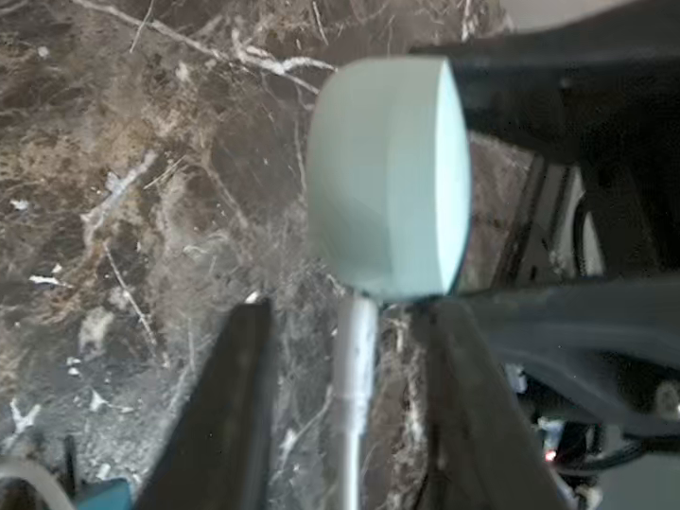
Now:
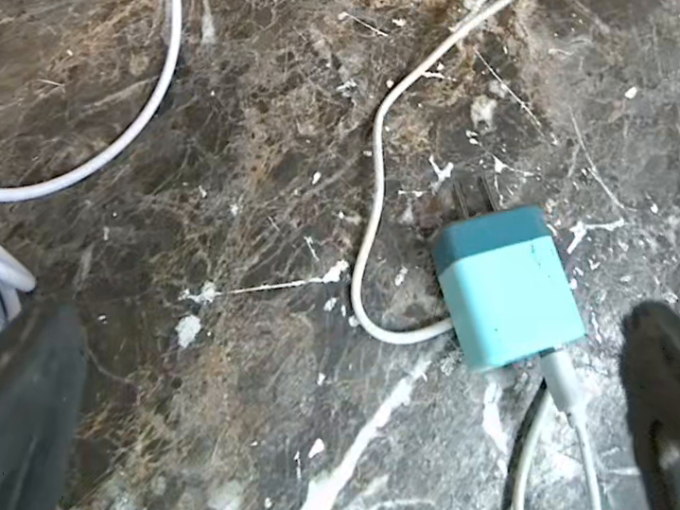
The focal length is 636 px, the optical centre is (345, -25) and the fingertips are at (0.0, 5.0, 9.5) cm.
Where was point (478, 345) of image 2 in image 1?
out of view
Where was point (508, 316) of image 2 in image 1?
out of view
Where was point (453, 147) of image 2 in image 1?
[47, 381]
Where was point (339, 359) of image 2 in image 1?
out of view
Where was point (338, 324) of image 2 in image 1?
out of view
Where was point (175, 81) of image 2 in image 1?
out of view
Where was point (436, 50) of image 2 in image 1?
[57, 246]
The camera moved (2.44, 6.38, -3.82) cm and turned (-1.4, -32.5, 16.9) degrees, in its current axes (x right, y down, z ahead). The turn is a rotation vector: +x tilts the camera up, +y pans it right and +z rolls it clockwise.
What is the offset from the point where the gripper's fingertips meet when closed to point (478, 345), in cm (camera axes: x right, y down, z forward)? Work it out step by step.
Match in image 1: out of view, so can't triangulate
Depth by eye ≈ 21.7 cm
Right of the camera ≈ 4.5 cm
Down from the camera ≈ 11.8 cm
From the fingertips = (right, down, depth) - fingertips = (4.5, 11.8, 21.7) - (0.0, 5.0, 9.5) = (4.5, 6.8, 12.2) cm
Between the fingers? no
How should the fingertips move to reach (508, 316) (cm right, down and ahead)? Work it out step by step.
Match in image 1: out of view, so can't triangulate
Depth by eye ≈ 22.0 cm
Right of the camera ≈ 5.7 cm
Down from the camera ≈ 11.0 cm
From the fingertips = (right, down, depth) - fingertips = (5.7, 11.0, 22.0) - (0.0, 5.0, 9.5) = (5.7, 6.0, 12.5) cm
Between the fingers? no
